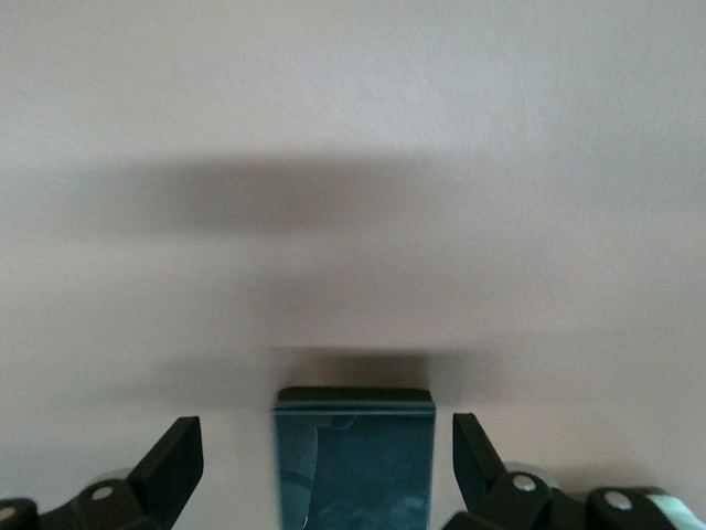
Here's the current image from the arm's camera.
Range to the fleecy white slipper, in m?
No fleecy white slipper in view.
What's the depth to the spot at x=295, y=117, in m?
Approximately 0.165 metres.
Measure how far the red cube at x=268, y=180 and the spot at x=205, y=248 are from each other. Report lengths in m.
Not found.
